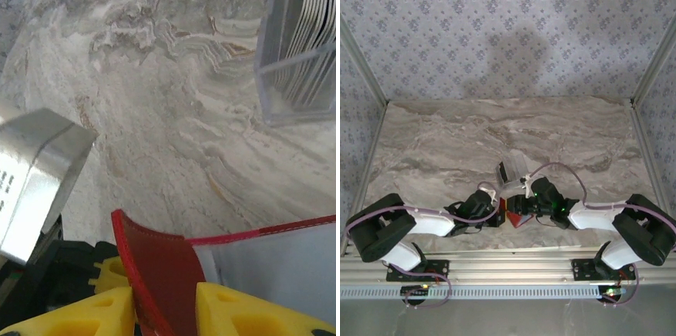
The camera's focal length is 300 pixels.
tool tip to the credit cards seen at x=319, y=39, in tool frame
Should be 45 millimeters right, 73 millimeters up and 27 millimeters forward.

